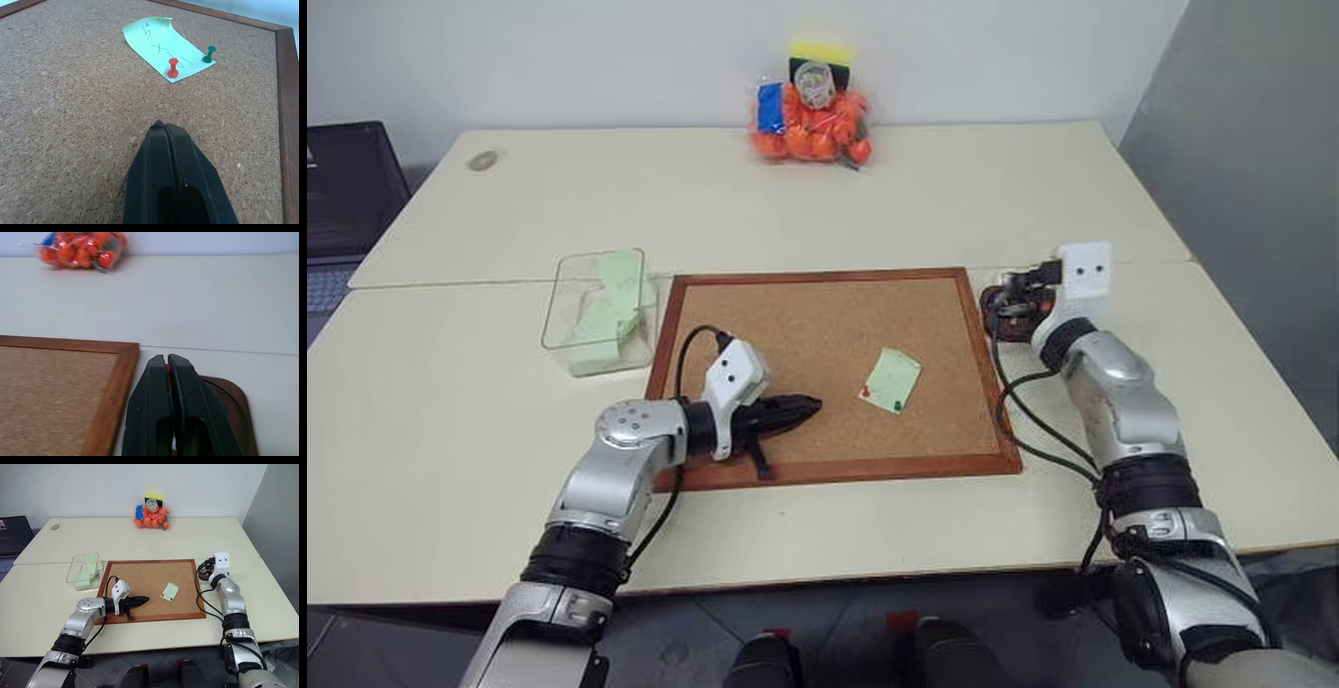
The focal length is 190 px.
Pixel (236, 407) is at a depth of 143 millimetres.
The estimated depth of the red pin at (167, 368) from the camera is 83 millimetres.
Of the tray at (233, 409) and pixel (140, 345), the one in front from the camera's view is the tray at (233, 409).
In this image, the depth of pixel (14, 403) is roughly 159 millimetres.
